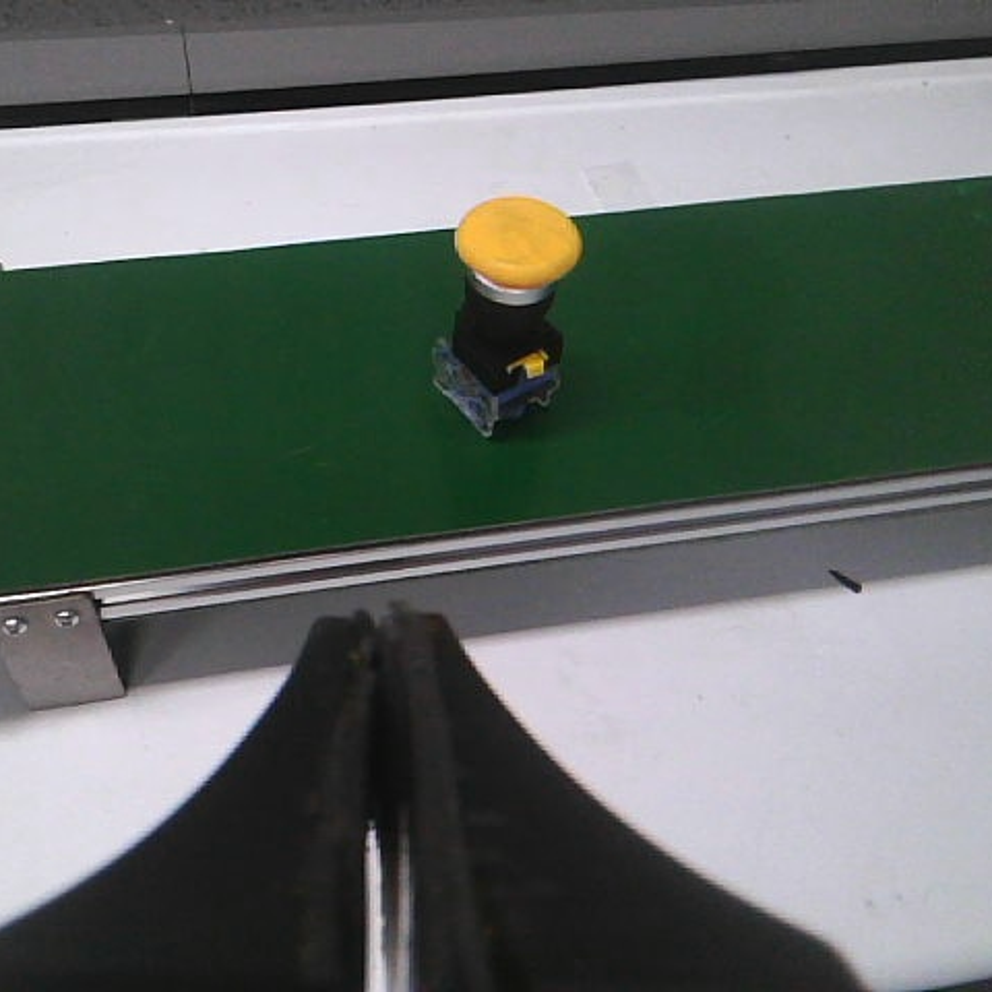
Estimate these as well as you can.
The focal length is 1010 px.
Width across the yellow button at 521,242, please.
A grasp on the yellow button at 521,242 requires a jaw opening of about 37 millimetres.

